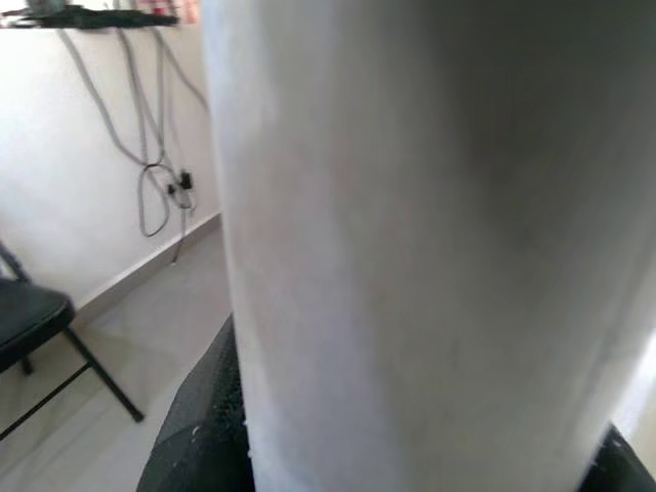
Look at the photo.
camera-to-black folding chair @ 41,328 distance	73.3cm.
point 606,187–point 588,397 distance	3.1cm.
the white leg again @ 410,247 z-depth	5.9cm.
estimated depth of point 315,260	6.1cm.
